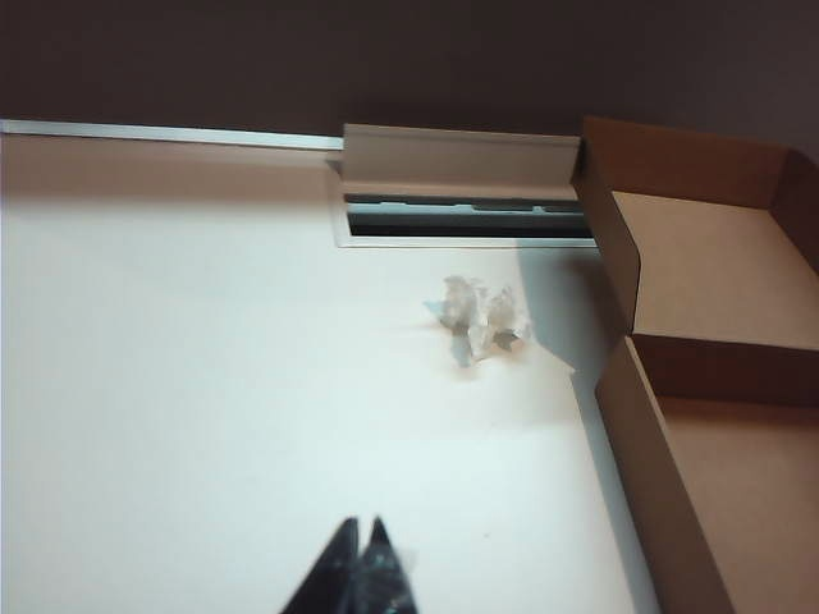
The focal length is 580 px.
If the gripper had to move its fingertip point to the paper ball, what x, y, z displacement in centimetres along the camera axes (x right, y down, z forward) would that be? (5.5, -3.4, 35.2)
